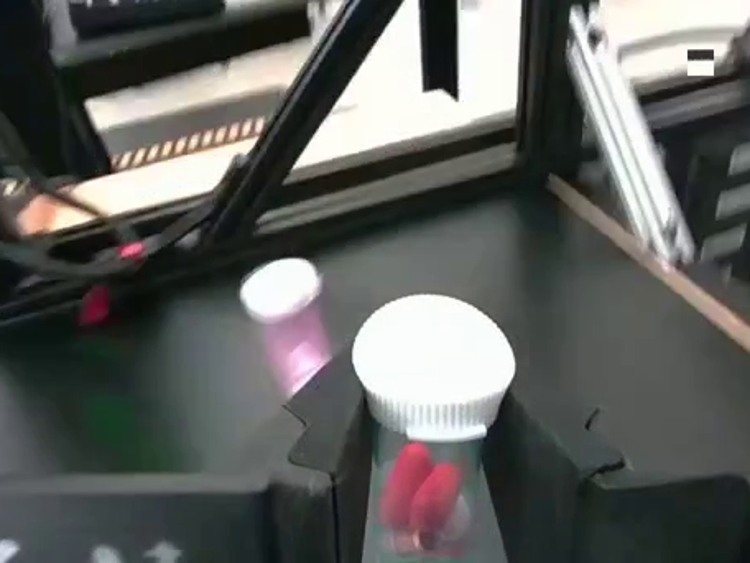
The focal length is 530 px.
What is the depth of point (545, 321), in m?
0.256
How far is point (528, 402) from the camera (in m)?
0.078
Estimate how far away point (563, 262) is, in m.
0.288
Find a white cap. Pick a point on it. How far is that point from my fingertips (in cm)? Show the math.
Where the fingertips would meet: pixel (425, 364), depth ≈ 11.0 cm
White cap: pixel (431, 348), depth ≈ 8.8 cm
Ahead = object depth - fingertip depth = 8.8 - 11.0 = -2.2 cm
Right of the fingertips ≈ -0.1 cm
Down from the fingertips ≈ -0.6 cm
Straight-line distance = sqrt(ahead^2 + right^2 + down^2) = sqrt((-2.2)^2 + (-0.1)^2 + (-0.6)^2) = 2.3 cm
